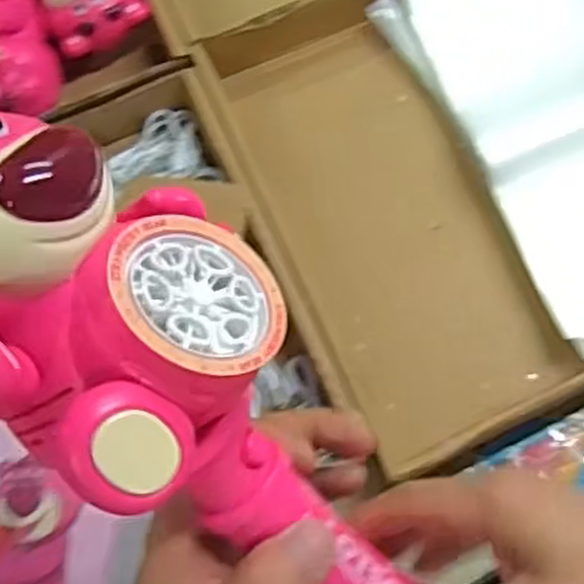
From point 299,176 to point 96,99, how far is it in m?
0.175

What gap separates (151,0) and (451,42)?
256 millimetres

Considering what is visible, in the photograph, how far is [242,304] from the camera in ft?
0.826

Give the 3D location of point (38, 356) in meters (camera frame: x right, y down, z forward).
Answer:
(-0.069, 0.017, 0.236)

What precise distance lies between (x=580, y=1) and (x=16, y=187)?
553mm

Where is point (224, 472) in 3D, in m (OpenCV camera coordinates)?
(-0.021, 0.059, 0.273)

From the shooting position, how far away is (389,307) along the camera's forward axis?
2.082 feet

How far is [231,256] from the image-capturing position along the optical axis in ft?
0.855

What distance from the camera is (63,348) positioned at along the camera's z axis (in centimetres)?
23.6

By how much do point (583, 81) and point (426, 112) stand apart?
136 millimetres

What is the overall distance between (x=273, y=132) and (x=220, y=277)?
1.504 ft

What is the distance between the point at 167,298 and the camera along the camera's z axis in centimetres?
23.9

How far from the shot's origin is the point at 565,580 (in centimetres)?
27.5

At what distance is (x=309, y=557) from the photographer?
0.910 feet

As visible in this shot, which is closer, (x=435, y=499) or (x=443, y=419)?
(x=435, y=499)

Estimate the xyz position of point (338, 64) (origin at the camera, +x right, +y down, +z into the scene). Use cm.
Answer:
(4.1, -20.1, 69.4)

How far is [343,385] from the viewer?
565mm

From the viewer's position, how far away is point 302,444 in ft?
0.996

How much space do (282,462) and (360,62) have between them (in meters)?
0.486
